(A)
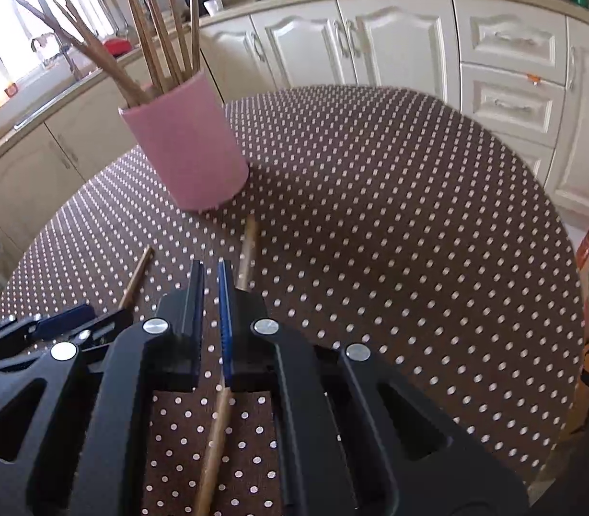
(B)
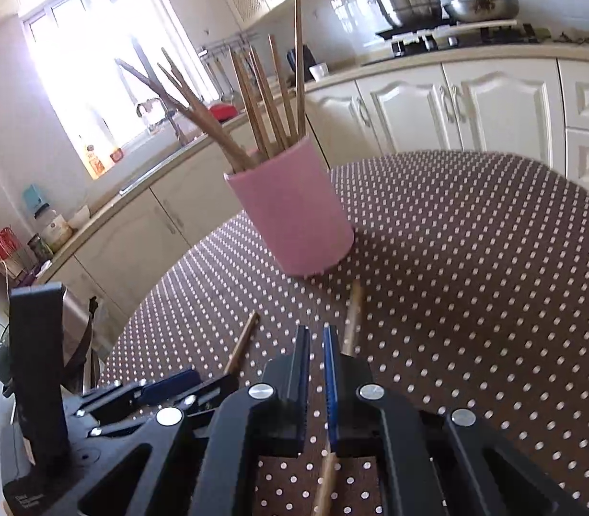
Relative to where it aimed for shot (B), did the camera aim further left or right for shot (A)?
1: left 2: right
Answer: 2: right
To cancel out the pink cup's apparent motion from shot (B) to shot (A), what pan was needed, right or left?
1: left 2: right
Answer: 1: left
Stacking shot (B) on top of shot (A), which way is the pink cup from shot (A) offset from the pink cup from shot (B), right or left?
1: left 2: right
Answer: 1: left
